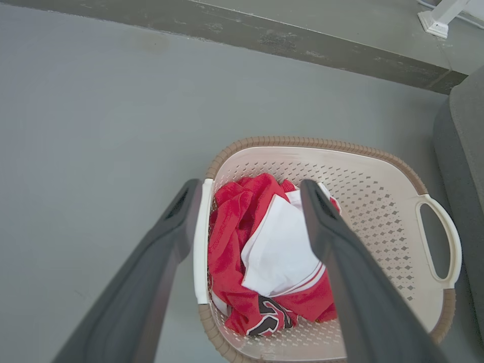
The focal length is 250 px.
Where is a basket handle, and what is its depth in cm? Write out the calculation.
Position in the image: (425, 199)
Edge pixels: (430, 196), (452, 287)
Size in the image = √((452 - 430)² + (287 - 196)²) = 94 px
Physical size ≈ 10.5 cm
Depth = focal length · physical size / size in the image = 250 · 10.5 / 94 = 27.9 cm
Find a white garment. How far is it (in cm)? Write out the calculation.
Position in the image: (284, 267)
Edge pixels: (263, 217), (289, 293)
Size in the image = √((289 - 263)² + (293 - 217)²) = 80 px
Physical size ≈ 9.7 cm
Depth = focal length · physical size / size in the image = 250 · 9.7 / 80 = 30.3 cm
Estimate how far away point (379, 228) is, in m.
0.355
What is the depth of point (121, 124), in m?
0.393
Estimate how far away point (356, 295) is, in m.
0.060
